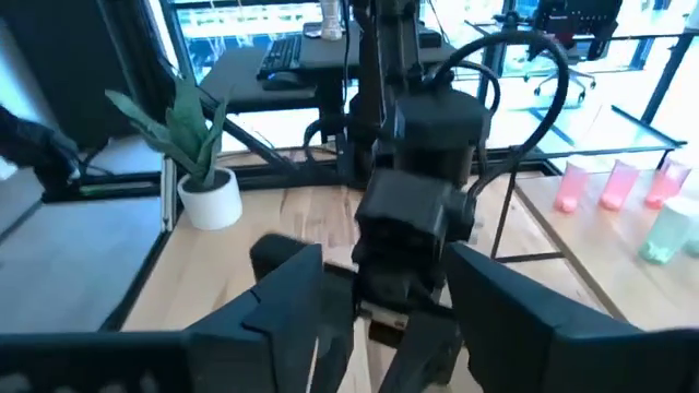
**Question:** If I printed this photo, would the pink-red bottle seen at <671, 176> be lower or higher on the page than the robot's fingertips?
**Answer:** higher

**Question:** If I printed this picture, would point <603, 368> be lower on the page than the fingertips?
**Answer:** yes

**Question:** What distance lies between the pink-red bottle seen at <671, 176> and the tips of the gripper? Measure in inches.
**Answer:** 16.5in

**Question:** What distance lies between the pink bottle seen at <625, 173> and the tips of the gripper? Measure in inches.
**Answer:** 14.9in

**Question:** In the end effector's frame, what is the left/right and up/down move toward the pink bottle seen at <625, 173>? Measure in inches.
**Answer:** 10.7in right, then 2.0in down

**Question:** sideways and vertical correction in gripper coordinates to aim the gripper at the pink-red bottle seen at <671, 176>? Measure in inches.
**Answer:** 12.7in right, then 2.1in down

